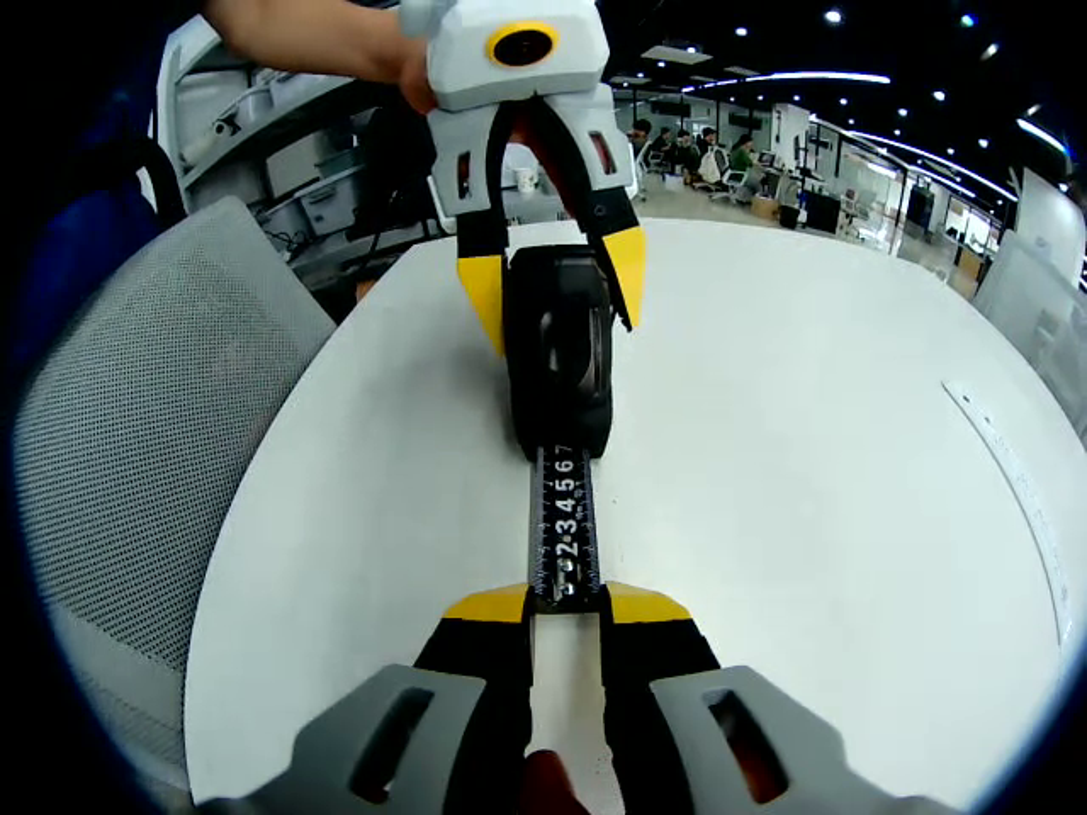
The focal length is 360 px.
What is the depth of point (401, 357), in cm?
25.5
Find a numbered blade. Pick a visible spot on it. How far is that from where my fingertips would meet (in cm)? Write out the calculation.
Where the fingertips would meet: pixel (567, 582), depth: about 12.5 cm
Numbered blade: pixel (564, 525), depth: about 13.1 cm
Forward = object depth - fingertip depth = 13.1 - 12.5 = 0.6 cm
Right of the fingertips: about -0.1 cm
Down from the fingertips: about -2.2 cm
Distance = sqrt(forward^2 + right^2 + down^2) = sqrt(0.6^2 + (-0.1)^2 + (-2.2)^2) = 2.3 cm
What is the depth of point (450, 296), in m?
0.328
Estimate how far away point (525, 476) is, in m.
0.170
